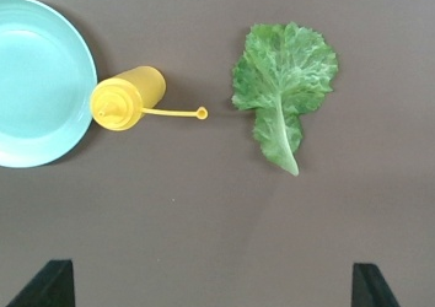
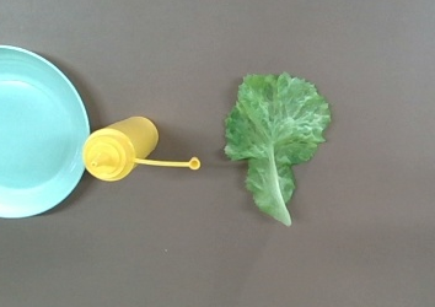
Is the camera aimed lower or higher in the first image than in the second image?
lower
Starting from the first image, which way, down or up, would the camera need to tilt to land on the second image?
up
